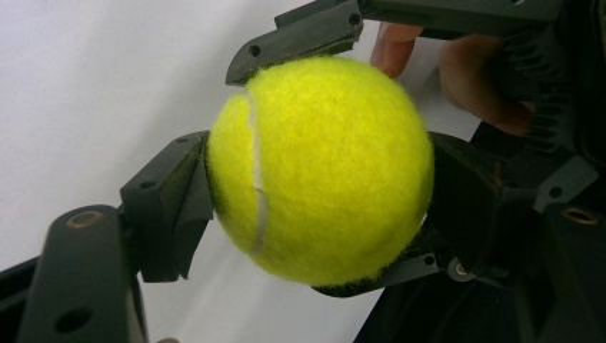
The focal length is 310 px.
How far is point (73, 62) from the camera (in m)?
0.145
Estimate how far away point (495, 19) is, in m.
0.091
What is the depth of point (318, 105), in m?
0.078
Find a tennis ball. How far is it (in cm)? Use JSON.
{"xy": [320, 156], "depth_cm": 7.5}
